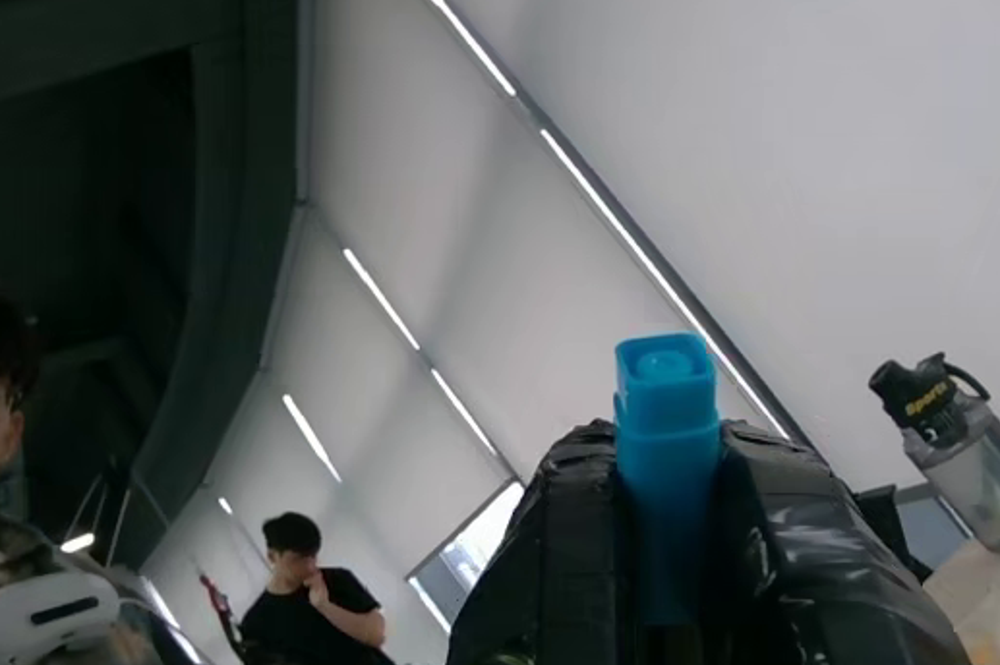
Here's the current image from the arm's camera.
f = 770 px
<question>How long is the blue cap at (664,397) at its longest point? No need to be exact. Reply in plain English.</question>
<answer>The overall length of the blue cap at (664,397) works out to 3 cm.</answer>
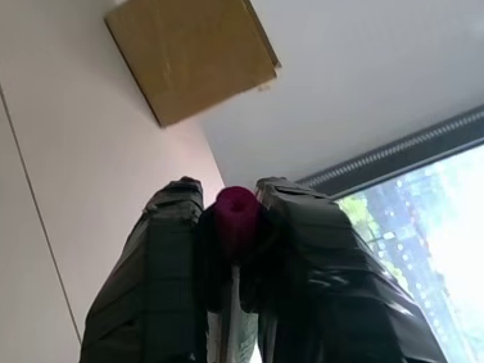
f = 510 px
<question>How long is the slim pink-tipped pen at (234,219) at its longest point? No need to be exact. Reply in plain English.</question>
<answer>The overall length of the slim pink-tipped pen at (234,219) works out to 1 cm.</answer>
